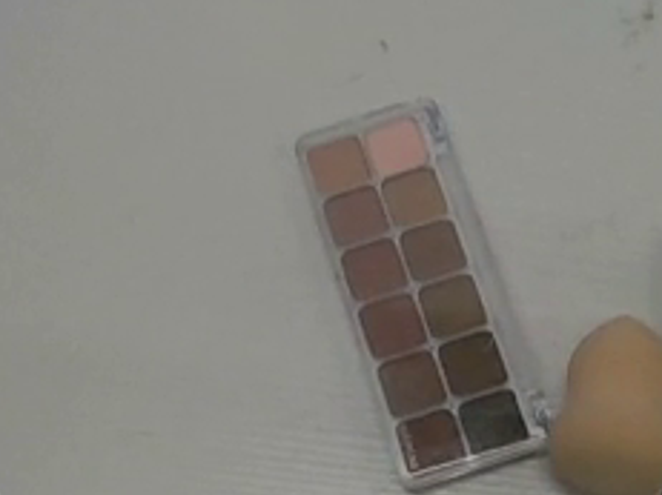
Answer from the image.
If the long eyeshadow palette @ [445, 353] were shoved to the right across the picture, would it head toward the middle or the edge? Return JSON.
Answer: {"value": "the edge"}
If the long eyeshadow palette were pushed to the left in the image, would it end up nearer the photo's centre? Return JSON.
Answer: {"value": "yes"}
